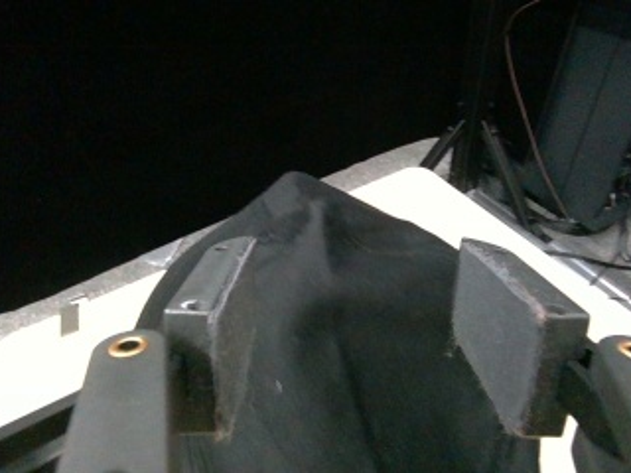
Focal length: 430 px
Along the camera's viewing axis, the point at (223,115) is 1.093 m out.
Looking through the camera, the point at (419,91) is about 1.349 m away.
The distance from the camera to the point at (604,105) is 1.142 m.
Measured point to point, the point at (604,105) and the point at (129,154) are 1.237 m apart.
In camera coordinates, the point at (594,77) has a depth of 1.131 m.
